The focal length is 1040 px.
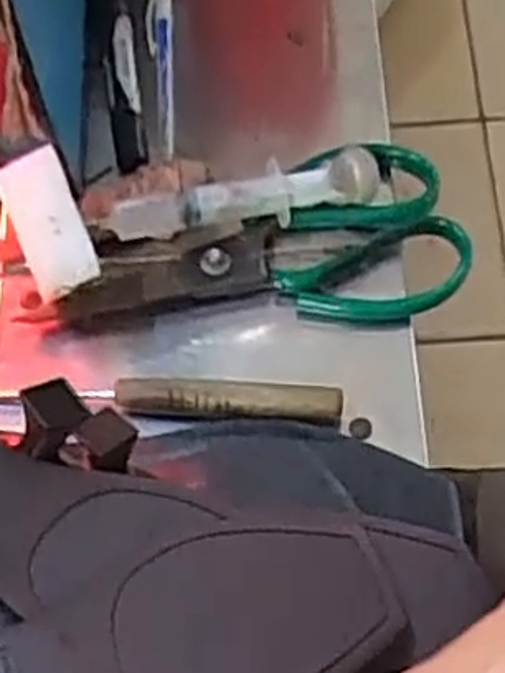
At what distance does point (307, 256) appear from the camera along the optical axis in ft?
1.72

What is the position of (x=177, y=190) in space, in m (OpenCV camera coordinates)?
(-0.035, -0.066, 0.498)

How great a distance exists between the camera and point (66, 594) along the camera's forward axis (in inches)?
13.73

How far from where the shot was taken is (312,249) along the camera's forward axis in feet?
1.72

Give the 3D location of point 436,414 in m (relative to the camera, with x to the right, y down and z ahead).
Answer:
(0.241, 0.103, 1.368)

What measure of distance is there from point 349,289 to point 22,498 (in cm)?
20.8

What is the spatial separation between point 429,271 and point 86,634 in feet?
0.86

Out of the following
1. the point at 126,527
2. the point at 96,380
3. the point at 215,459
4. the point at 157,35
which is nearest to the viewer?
the point at 126,527

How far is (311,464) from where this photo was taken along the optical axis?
17.26 inches

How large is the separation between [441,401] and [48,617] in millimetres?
1088

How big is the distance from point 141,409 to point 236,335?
2.54 inches

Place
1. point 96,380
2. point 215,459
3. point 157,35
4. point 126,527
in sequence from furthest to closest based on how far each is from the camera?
point 157,35 → point 96,380 → point 215,459 → point 126,527

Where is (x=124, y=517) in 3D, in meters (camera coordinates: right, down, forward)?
(-0.047, 0.066, 0.377)

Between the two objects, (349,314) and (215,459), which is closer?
(215,459)

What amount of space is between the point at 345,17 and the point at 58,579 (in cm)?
37.9

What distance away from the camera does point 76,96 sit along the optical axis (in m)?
0.57

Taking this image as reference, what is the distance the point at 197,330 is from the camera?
19.59 inches

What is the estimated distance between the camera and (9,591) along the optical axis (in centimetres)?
34.3

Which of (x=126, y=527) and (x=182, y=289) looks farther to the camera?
(x=182, y=289)

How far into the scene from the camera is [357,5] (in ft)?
2.01

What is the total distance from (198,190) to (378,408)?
0.453ft

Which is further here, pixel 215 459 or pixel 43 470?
pixel 215 459

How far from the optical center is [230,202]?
0.50m
